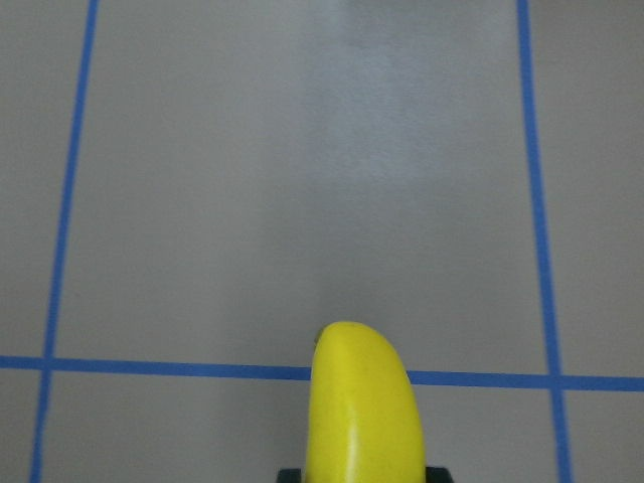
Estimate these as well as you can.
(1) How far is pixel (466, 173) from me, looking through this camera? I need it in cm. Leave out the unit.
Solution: 37.9
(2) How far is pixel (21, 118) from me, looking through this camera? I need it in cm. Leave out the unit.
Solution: 43.3
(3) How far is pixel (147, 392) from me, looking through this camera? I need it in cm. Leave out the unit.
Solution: 37.1
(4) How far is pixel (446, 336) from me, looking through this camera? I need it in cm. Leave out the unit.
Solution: 35.6
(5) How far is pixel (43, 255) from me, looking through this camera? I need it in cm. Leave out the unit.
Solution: 40.4
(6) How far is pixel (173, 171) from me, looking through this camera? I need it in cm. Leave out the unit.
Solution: 40.7
